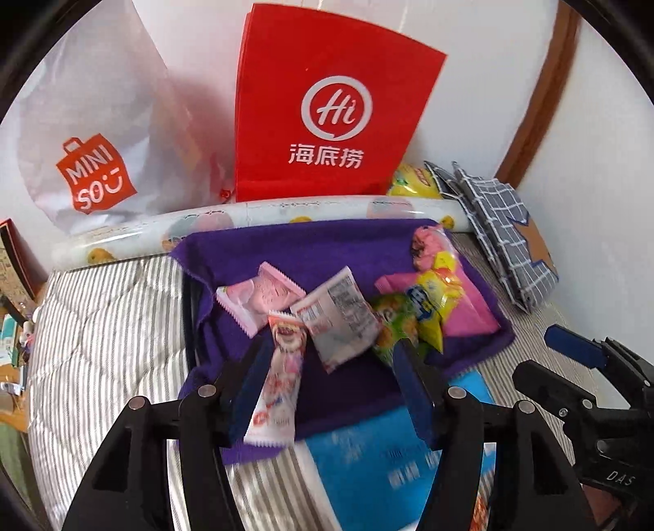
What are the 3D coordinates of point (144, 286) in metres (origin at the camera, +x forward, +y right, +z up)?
(0.217, -0.202, -0.009)

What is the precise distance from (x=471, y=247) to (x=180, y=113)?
0.486 metres

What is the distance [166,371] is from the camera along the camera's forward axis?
0.173 m

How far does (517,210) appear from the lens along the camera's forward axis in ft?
1.491

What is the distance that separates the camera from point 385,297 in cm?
21.8

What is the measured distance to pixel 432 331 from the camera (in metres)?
0.226

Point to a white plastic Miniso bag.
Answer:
(94, 163)

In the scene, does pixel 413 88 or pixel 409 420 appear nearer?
pixel 409 420

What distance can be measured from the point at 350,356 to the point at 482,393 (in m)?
0.118

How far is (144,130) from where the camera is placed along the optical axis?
15.2cm

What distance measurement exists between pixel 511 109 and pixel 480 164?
0.192 metres

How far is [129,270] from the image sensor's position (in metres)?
0.221

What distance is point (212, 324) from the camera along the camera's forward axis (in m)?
0.199

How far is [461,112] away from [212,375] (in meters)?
0.614

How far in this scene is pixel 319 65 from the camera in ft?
0.630

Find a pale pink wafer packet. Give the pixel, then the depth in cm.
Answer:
(262,294), 21.8 cm

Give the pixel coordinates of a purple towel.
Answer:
(339, 249)

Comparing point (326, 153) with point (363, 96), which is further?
point (326, 153)

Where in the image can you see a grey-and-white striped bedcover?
(115, 319)

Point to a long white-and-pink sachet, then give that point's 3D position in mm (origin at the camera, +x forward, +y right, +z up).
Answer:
(282, 376), at (167, -35, -70)

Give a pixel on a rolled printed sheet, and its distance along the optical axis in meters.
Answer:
(262, 215), 0.260 meters

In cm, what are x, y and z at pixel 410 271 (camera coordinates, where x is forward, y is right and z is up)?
(30.9, 10.0, 0.8)

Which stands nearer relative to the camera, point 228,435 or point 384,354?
point 228,435
